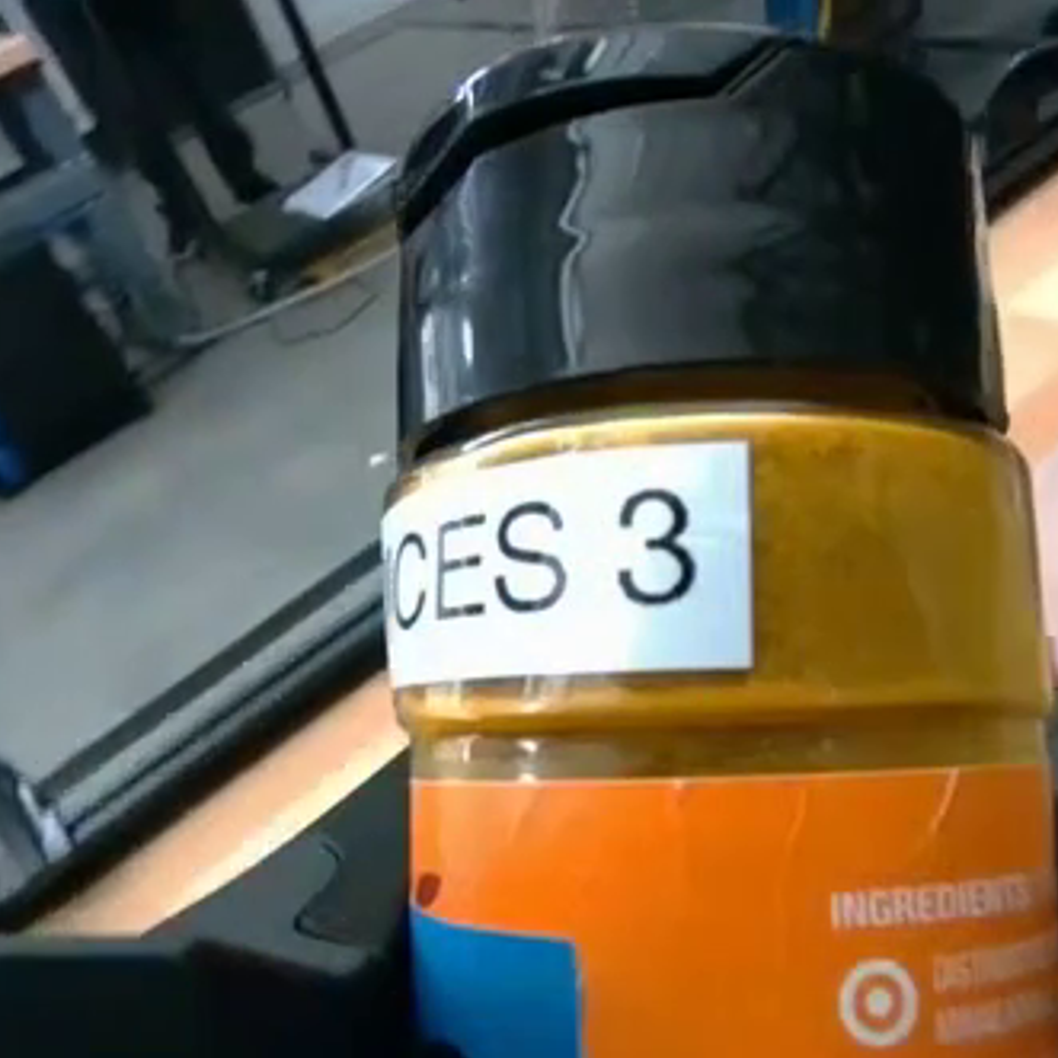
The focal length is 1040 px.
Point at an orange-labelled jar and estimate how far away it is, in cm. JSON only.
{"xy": [714, 637], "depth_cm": 5.4}
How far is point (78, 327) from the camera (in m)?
2.612
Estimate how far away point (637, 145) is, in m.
0.060
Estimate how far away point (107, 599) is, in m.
2.149
